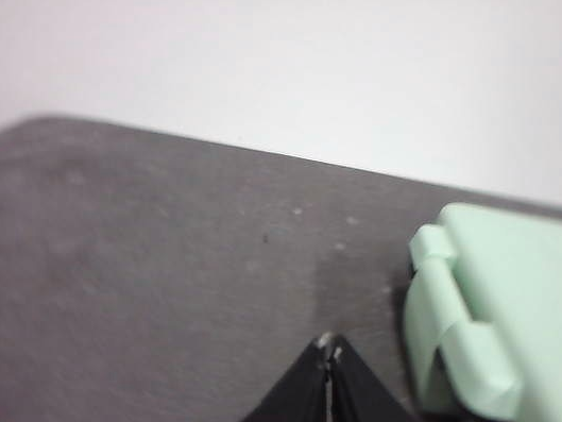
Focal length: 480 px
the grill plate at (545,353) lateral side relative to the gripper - right
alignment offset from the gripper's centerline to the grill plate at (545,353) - 10.9 cm right, 7.1 cm down
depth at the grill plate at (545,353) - 24.6 cm
